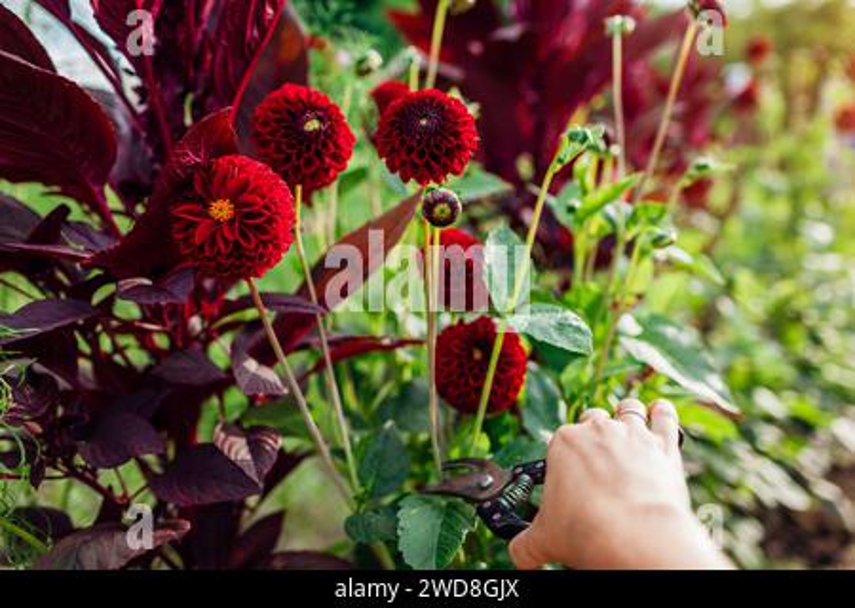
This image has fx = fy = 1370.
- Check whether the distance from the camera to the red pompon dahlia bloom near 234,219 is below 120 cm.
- Yep
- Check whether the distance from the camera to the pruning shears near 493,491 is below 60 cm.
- Nope
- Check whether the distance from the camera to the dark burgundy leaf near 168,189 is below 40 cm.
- Nope
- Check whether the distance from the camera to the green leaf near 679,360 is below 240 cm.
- Yep
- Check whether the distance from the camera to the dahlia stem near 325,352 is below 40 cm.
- Nope
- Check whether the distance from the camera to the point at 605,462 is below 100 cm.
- Yep
